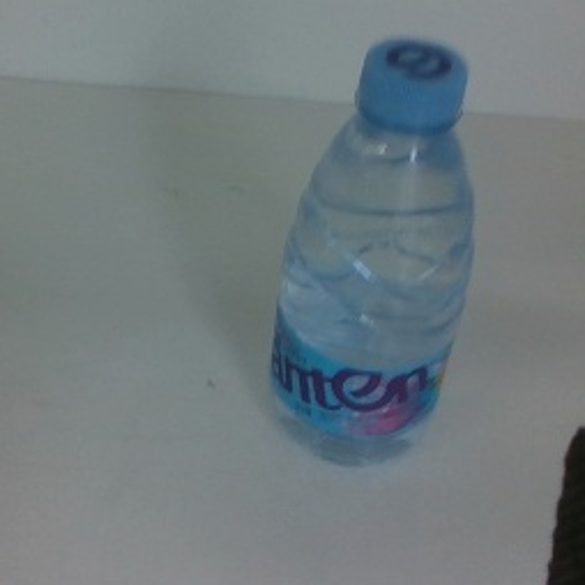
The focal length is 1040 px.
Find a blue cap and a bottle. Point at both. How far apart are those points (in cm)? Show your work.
Blue cap: pixel (415, 70), depth: about 29.4 cm
Bottle: pixel (378, 249), depth: about 32.4 cm
Offset across the image: about 5.2 cm
Depth offset = 32.4 - 29.4 = 3.0 cm
Total distance = sqrt(offset across the image^2 + depth offset^2) = sqrt(5.2^2 + 3.0^2) = 6.0 cm
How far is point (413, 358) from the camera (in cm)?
35.1
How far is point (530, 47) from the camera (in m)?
0.55
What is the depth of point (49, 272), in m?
0.47
